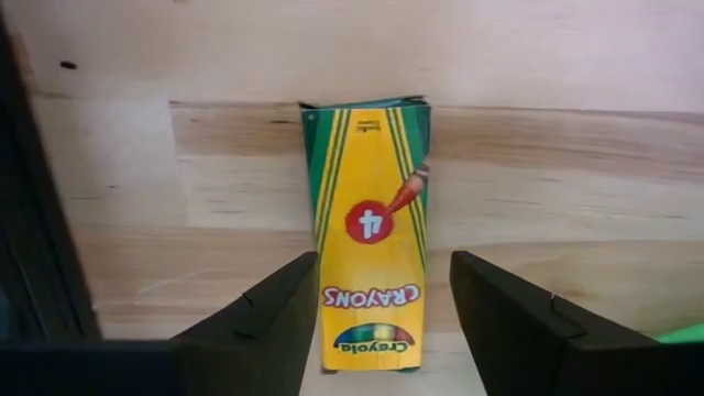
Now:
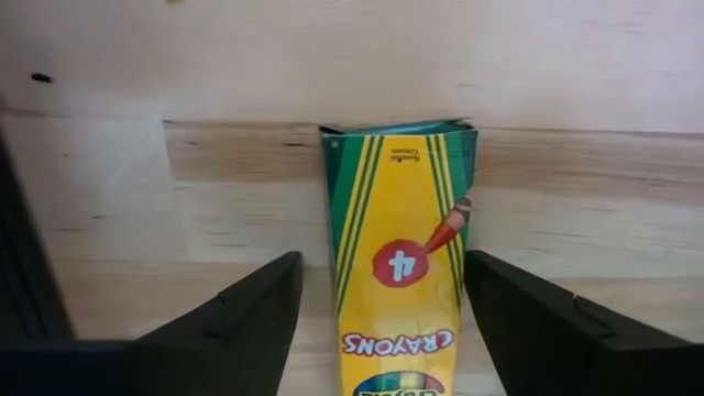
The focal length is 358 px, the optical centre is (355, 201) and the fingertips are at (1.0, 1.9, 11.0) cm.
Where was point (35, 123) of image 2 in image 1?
[62, 104]
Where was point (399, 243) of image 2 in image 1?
[367, 203]
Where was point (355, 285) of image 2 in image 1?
[331, 242]
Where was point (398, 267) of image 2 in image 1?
[367, 225]
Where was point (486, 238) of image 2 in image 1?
[447, 204]
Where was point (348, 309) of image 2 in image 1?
[326, 265]
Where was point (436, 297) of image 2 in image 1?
[401, 253]
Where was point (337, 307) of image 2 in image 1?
[317, 263]
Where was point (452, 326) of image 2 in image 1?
[418, 281]
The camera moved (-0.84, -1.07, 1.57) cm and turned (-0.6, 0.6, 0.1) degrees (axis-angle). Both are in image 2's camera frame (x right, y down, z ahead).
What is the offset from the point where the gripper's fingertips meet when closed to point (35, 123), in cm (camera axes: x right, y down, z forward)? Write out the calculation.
Match in image 1: (62, 104)
Lens distortion: small
With the camera's turn undone = (62, 104) rotated by (0.6, -0.6, -0.1) degrees = (55, 100)
Shift in y = 100 - 123 = -23 px
Pixels from centre = 100 - 201 = -101 px
Depth = (focal length × move down - pixels from centre × move ahead) / shift = (358 × (-1.07) - (-101) × 1.57) / (-23) = (-383.06 - (-158.57)) / (-23) = -224.49 / (-23) = 9.8 cm
Right of the camera = (x - centre x) × depth / focal length = (35 - 355) × 9.8 / 358 = -8.8 cm
Down from the camera = (y - centre y) × depth / focal length = (123 - 201) × 9.8 / 358 = -2.1 cm
From the fingertips = (right, down, depth) - fingertips = (-8.8, -2.1, 9.8) - (1.0, 1.9, 11.0) = (-9.8, -4.0, -1.2) cm
Between the fingers? no
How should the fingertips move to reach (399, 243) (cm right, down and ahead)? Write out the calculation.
Match in image 1: (367, 203)
Lens distortion: small
With the camera's turn undone = (367, 203) rotated by (0.6, -0.6, -0.1) degrees = (363, 199)
Shift in y = 199 - 243 = -44 px
Pixels from centre = 199 - 201 = -2 px
Depth = (focal length × move down - pixels from centre × move ahead) / shift = (358 × (-1.07) - (-2) × 1.57) / (-44) = (-383.06 - (-3.14)) / (-44) = -379.92 / (-44) = 8.6 cm
Right of the camera = (x - centre x) × depth / focal length = (399 - 355) × 8.6 / 358 = 1.1 cm
Down from the camera = (y - centre y) × depth / focal length = (243 - 201) × 8.6 / 358 = 1.0 cm
From the fingertips = (right, down, depth) - fingertips = (1.1, 1.0, 8.6) - (1.0, 1.9, 11.0) = (0.1, -0.9, -2.4) cm
Between the fingers? maybe
